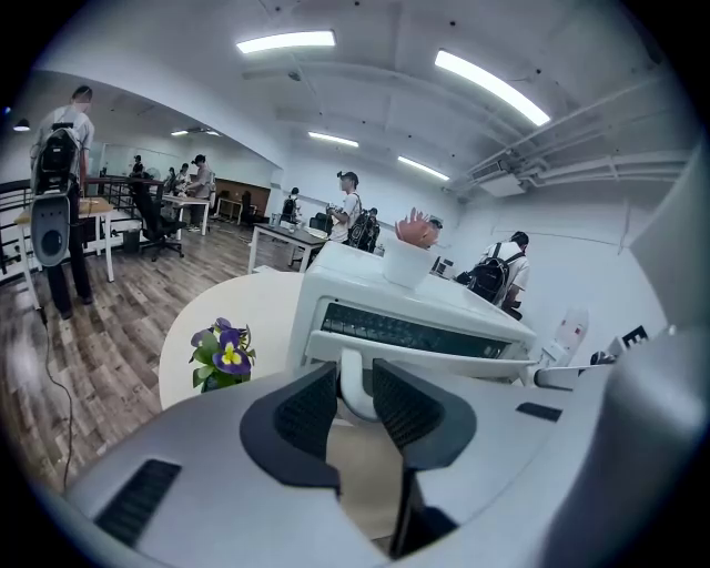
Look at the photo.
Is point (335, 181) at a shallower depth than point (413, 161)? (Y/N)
N
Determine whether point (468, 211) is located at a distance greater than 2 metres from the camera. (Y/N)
Y
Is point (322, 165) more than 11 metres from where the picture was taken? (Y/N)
N
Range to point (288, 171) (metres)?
In this image, the depth of point (288, 171) is roughly 4.37 metres.
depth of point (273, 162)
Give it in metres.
Measured from the camera, point (273, 162) is 3.88 metres away.
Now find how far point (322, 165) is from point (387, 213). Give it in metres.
A straight line from point (387, 213) to point (322, 165) would be 2.41 metres long.
